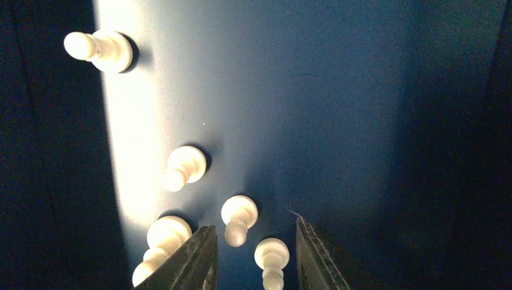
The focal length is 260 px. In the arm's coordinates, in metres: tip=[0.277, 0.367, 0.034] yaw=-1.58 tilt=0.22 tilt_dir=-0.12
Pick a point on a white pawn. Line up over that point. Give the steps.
White pawn: pixel (239, 211)
Where the gripper would land: (261, 211)
Offset right in the image ≈ -0.009 m
Offset up in the image ≈ 0.003 m
Image right, in the arm's axes = (cos(yaw), sin(yaw)) = (cos(-1.58), sin(-1.58)) = (-0.009, -1.000)
Image up, in the arm's axes = (-sin(yaw), cos(yaw)) = (1.000, -0.009)
Move = offset right × image right + offset up × image up = -0.009 × (-0.009, -1.000) + 0.003 × (1.000, -0.009) = (0.003, 0.009) m
Goal = tip + move = (0.277, 0.367) + (0.003, 0.009) = (0.280, 0.376) m
Length of the move = √(0.003² + 0.009²) = 0.009 m
Already lined up (within 0.02 m)? 0.009 < 0.02, so yes
